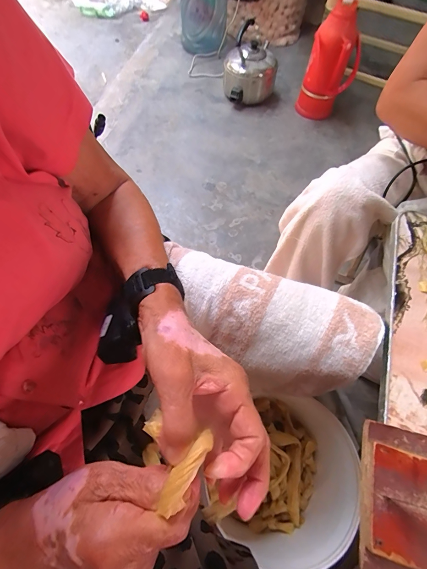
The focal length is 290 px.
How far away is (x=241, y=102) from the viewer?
1.469 m

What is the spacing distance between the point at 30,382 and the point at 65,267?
0.336 ft

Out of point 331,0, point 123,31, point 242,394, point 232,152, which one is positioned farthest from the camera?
point 123,31

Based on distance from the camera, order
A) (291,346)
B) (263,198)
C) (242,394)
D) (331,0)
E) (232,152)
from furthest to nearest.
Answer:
1. (331,0)
2. (232,152)
3. (263,198)
4. (291,346)
5. (242,394)

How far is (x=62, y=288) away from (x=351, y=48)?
66.03 inches

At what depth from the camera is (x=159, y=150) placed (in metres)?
1.265

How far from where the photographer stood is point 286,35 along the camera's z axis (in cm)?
199.0

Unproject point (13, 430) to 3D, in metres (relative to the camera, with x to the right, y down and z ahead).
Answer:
(-0.161, 0.118, 0.233)

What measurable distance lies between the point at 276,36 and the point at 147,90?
3.653 ft

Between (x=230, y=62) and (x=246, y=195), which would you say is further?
(x=230, y=62)

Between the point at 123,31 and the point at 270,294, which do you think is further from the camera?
the point at 123,31

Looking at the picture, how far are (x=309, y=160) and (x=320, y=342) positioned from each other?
1.125 metres

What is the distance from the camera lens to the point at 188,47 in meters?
1.798

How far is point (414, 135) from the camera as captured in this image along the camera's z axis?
505mm

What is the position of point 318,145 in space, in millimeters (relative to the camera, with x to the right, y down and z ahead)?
(481, -637, 1326)

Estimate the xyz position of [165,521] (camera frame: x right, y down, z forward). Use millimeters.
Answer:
(-28, 136, 166)

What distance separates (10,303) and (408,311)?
421 millimetres

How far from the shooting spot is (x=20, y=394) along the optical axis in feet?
0.774

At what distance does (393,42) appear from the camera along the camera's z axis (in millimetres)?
1725

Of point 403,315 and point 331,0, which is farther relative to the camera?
point 331,0

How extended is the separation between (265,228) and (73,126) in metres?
0.851

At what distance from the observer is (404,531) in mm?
237

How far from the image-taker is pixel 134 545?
15.8 centimetres
